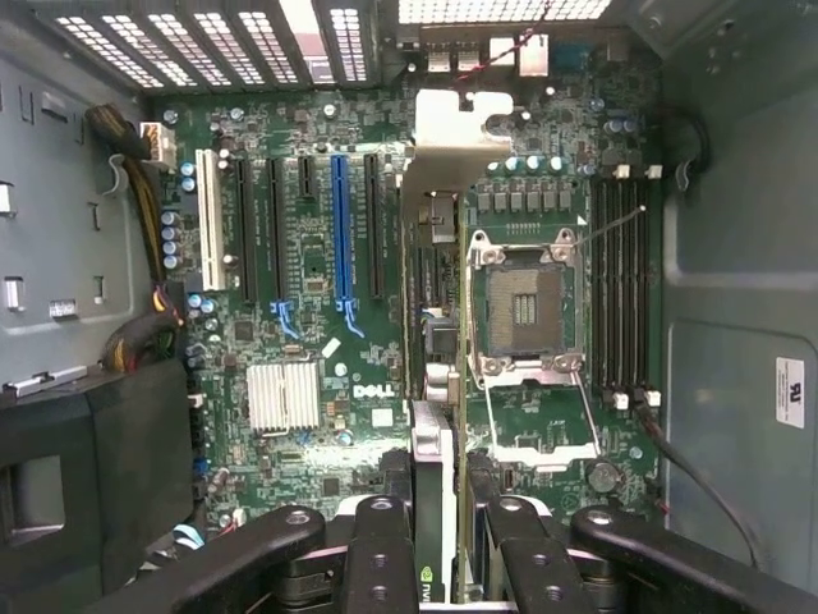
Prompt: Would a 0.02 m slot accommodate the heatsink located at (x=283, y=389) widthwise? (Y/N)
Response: N

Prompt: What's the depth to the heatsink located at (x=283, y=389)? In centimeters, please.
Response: Roughly 32.2 cm.

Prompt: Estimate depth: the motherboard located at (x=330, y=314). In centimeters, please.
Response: The depth is 32.5 cm.

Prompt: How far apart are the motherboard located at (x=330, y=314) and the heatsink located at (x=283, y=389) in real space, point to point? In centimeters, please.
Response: ~5.7 cm

